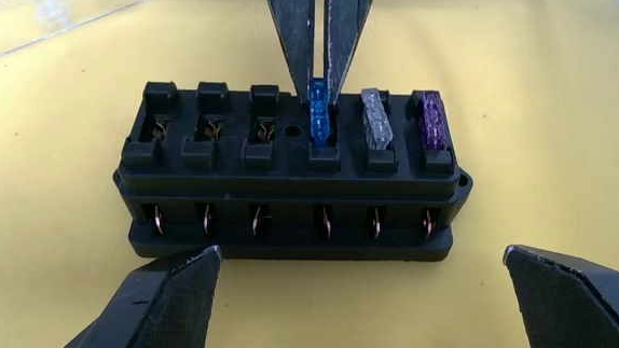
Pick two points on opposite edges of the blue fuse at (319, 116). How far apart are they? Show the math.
Physical span: about 1.9 cm
Opposite edges: (318, 77), (320, 146)
Span in pixels = sqrt((320 - 318)^2 + (146 - 77)^2) = 69 px
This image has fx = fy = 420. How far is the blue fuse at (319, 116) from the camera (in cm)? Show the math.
Distance = focal length * physical span / span in pixels = 420 * 1.9 / 69 = 11.6 cm
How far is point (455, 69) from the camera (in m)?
0.174
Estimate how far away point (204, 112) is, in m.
0.122
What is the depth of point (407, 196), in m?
0.112
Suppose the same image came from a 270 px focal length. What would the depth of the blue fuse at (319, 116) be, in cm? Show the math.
Distance = focal length * physical span / span in pixels = 270 * 1.9 / 69 = 7.4 cm
